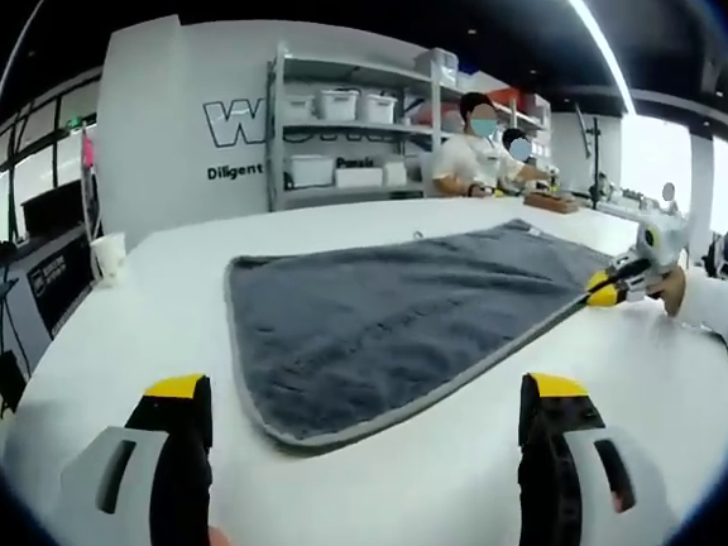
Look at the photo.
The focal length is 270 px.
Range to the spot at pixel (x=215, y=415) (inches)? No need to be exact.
6 inches
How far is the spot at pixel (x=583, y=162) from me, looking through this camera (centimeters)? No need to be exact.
368 centimeters
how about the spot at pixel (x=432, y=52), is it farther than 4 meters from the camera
nope
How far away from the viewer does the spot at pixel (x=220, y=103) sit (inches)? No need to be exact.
72 inches
